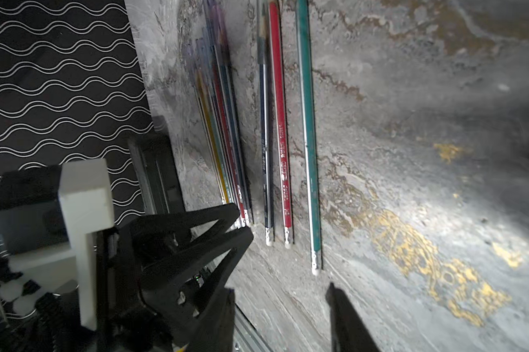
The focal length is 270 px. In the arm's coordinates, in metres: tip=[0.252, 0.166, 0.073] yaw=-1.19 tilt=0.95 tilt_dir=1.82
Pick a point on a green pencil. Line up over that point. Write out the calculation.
Green pencil: at (301, 1)
Spot straight below the gripper: (401, 232)
Error right in the picture: about -0.072 m
Error up in the picture: about 0.099 m
Picture right, in the arm's axes = (cos(yaw), sin(yaw)) = (cos(-1.19), sin(-1.19)) = (0.372, -0.928)
Picture up, in the arm's axes = (-sin(yaw), cos(yaw)) = (0.928, 0.372)
Move = error right * picture right + error up * picture up = -0.072 * (0.372, -0.928) + 0.099 * (0.928, 0.372) = (0.065, 0.104) m
Target = tip + move = (0.252, 0.166) + (0.065, 0.104) = (0.317, 0.270) m
Distance to move = sqrt(0.065^2 + 0.104^2) = 0.123 m
Lined up already (within 0.02 m)? 0.123 >= 0.02, so no
